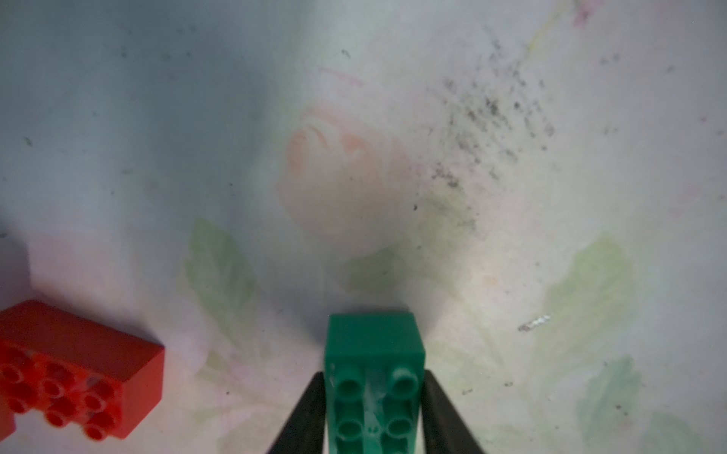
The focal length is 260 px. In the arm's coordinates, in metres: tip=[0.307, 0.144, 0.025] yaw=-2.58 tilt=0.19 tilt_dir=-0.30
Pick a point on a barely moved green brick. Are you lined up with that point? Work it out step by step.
Barely moved green brick: at (373, 342)
Going straight down, the gripper lands at: (368, 381)
Error right in the picture ≈ 0.002 m
Error up in the picture ≈ 0.021 m
Picture right, in the arm's axes = (cos(yaw), sin(yaw)) = (cos(-2.58), sin(-2.58)) = (-0.846, -0.533)
Picture up, in the arm's axes = (-sin(yaw), cos(yaw)) = (0.533, -0.846)
Move = error right * picture right + error up * picture up = 0.002 * (-0.846, -0.533) + 0.021 * (0.533, -0.846) = (0.010, -0.019) m
Goal = tip + move = (0.307, 0.144) + (0.010, -0.019) = (0.317, 0.125) m
Distance to move = sqrt(0.010^2 + (-0.019)^2) = 0.021 m
Lined up (within 0.02 m)? 0.021 >= 0.02, so no
